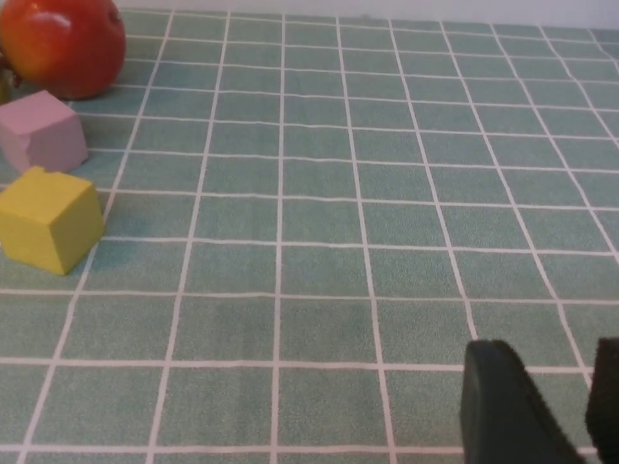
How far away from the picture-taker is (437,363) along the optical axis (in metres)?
0.267

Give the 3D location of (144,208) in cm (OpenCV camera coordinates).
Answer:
(-9.3, -1.3, 33.3)

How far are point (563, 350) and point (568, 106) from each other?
240 millimetres

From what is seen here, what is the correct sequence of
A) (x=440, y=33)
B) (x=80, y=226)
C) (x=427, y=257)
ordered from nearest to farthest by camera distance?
(x=80, y=226)
(x=427, y=257)
(x=440, y=33)

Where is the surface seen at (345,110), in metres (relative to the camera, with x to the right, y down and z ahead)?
(0.026, -0.088, 0.423)

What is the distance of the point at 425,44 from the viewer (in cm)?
50.9

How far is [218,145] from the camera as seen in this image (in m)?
0.381

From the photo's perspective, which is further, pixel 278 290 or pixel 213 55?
pixel 213 55

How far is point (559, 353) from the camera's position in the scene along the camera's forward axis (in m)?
0.275

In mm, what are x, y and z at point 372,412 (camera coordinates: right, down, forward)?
(27, 77, 247)

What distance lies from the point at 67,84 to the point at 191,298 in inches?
7.40

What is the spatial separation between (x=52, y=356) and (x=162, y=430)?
63mm

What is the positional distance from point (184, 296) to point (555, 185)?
242 mm

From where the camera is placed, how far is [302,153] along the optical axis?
0.381m

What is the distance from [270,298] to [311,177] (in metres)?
0.102

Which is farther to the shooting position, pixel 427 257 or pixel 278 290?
pixel 427 257

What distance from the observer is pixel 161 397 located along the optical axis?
0.809 feet

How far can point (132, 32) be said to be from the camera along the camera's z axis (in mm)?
490

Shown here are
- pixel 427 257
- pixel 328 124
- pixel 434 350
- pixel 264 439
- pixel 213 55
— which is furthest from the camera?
pixel 213 55

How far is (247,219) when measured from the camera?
13.05 inches

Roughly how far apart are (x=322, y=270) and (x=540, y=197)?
0.504 ft

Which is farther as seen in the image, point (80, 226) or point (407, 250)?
point (407, 250)

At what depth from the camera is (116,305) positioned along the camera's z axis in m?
0.281
